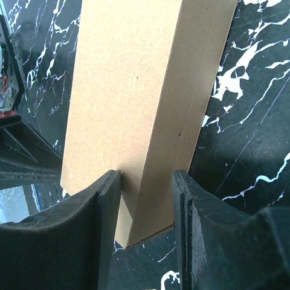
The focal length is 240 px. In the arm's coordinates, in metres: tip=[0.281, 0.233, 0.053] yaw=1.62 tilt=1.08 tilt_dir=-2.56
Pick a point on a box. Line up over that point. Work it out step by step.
Box: pixel (141, 90)
Where the gripper would land: (146, 174)
Gap right in the picture ≈ 0.008 m (as if seen from straight overhead; perspective puts the point's pixel left of the landing spot)
Gap up in the picture ≈ 0.049 m
Picture right, in the arm's axes = (cos(yaw), sin(yaw)) = (cos(1.62), sin(1.62)) = (-0.049, 0.999)
Picture up, in the arm's axes = (-sin(yaw), cos(yaw)) = (-0.999, -0.049)
Move = gap right × picture right + gap up × picture up = 0.008 × (-0.049, 0.999) + 0.049 × (-0.999, -0.049) = (-0.049, 0.006) m
Goal = tip + move = (0.281, 0.233) + (-0.049, 0.006) = (0.232, 0.239) m
Distance to move = √((-0.049)² + 0.006²) = 0.049 m
Lined up before the move (within 0.02 m)? 0.049 ≥ 0.02, so no
